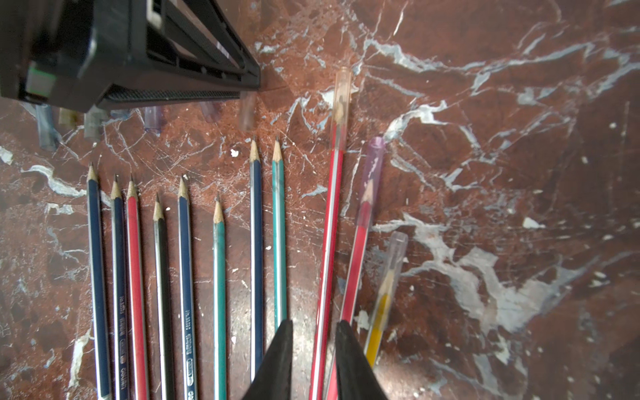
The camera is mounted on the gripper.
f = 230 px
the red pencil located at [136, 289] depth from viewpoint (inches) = 6
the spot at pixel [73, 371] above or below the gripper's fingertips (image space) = below
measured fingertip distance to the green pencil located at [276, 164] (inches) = 4
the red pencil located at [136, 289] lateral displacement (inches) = left 5
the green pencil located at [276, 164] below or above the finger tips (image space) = above
